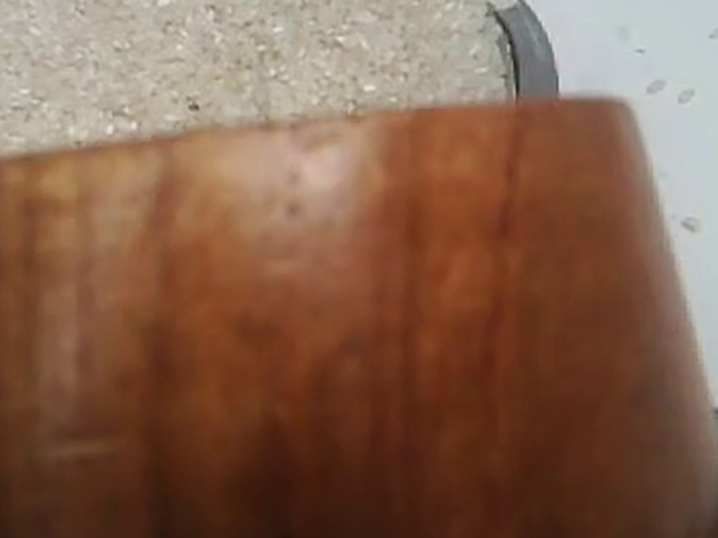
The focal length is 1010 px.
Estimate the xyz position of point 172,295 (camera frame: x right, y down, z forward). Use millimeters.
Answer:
(-13, 2, 68)

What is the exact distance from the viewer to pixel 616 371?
3.05 inches

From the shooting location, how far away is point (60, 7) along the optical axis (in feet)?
0.856

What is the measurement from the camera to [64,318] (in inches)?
2.72

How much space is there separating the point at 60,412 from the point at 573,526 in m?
0.037

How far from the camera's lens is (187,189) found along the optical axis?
2.70 inches

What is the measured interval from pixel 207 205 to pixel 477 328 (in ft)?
0.068

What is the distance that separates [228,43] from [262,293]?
0.610 ft

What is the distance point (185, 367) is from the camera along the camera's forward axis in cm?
6.8

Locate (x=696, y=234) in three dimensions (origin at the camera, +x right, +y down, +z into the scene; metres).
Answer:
(0.067, -0.007, 0.209)

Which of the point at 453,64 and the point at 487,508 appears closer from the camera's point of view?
the point at 487,508

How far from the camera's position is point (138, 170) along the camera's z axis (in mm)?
69

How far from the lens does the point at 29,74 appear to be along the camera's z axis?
0.811ft

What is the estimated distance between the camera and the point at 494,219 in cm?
7.3

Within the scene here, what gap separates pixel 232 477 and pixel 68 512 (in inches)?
0.46

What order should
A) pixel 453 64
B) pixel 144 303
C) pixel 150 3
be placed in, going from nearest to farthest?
pixel 144 303
pixel 453 64
pixel 150 3

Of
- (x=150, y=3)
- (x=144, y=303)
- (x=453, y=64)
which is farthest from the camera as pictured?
(x=150, y=3)

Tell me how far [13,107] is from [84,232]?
0.614 ft

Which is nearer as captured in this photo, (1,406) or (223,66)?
(1,406)

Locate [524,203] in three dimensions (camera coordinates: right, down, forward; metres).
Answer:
(0.012, -0.005, 0.074)

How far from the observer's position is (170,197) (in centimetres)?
6.8

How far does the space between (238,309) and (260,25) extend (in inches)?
7.29

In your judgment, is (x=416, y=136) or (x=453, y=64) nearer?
(x=416, y=136)
